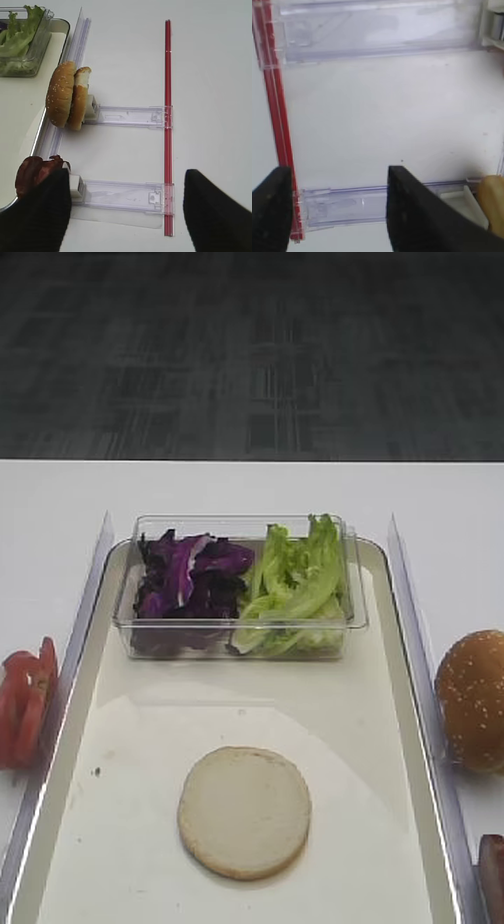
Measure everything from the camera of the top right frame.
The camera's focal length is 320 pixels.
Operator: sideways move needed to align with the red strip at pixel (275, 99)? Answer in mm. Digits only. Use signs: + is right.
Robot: -41
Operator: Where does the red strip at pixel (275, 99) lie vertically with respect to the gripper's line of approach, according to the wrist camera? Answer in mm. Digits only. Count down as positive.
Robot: -3
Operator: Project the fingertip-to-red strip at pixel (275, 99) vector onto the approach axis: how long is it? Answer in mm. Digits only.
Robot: 99
